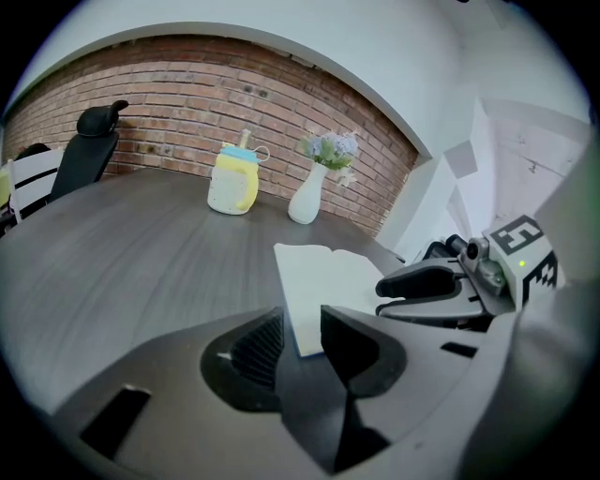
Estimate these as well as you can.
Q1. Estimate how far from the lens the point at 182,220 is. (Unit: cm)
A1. Roughly 24.2 cm.

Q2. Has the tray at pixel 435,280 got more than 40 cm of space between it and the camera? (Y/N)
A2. The camera can't see the tray from here.

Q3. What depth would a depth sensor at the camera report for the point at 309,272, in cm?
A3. Roughly 25.5 cm.

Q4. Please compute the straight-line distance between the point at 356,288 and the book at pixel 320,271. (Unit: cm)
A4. Roughly 8.1 cm.

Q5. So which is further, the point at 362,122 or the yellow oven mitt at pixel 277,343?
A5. I'd need a view that shows the yellow oven mitt, and this one doesn't.

